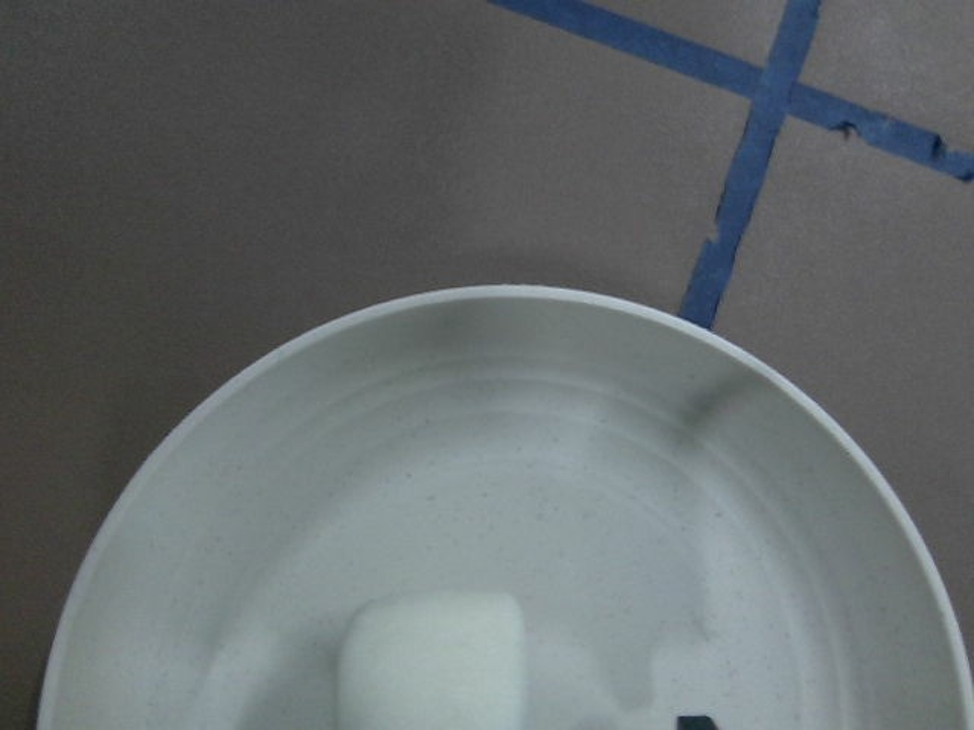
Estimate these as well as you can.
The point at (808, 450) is 20 millimetres above the work surface.
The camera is 186 millimetres above the work surface.
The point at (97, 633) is 25 millimetres above the work surface.
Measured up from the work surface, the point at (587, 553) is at 0 millimetres.
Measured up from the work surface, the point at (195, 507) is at 17 millimetres.
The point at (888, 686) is 15 millimetres above the work surface.
